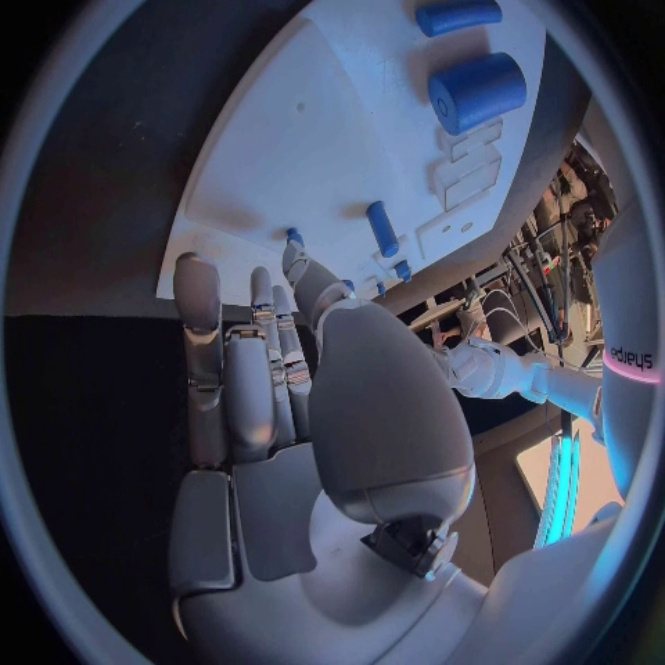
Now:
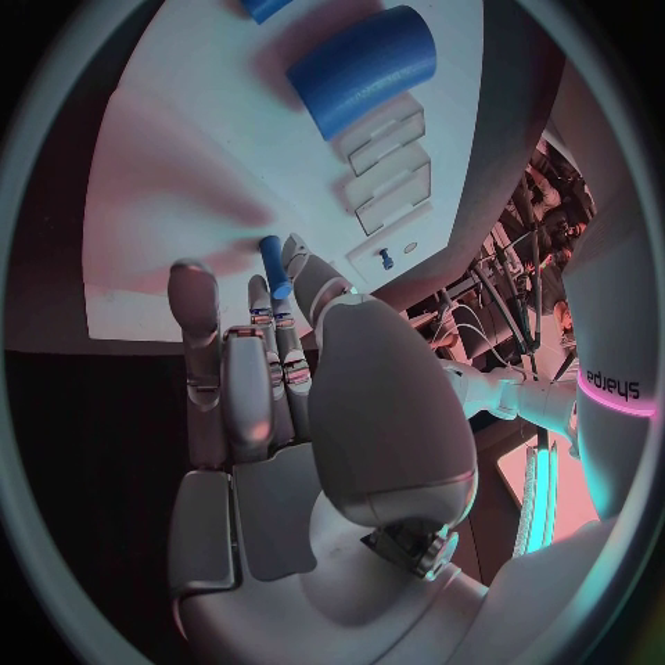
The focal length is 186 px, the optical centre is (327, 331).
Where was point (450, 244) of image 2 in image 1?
[495, 227]
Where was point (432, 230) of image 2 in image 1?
[484, 214]
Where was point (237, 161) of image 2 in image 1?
[373, 130]
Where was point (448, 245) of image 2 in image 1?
[493, 228]
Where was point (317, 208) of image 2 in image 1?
[412, 184]
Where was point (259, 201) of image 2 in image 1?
[375, 169]
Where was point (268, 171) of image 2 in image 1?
[390, 145]
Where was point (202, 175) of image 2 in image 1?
[343, 133]
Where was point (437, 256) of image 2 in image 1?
[482, 238]
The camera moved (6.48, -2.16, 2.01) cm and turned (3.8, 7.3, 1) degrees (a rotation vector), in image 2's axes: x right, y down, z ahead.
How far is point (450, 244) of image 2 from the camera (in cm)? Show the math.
In image 1: (495, 227)
Lens distortion: too large to triangulate
Depth by eye ≈ 30.9 cm
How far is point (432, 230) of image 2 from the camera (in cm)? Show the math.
In image 1: (484, 214)
Lens distortion: too large to triangulate
Depth by eye ≈ 22.8 cm
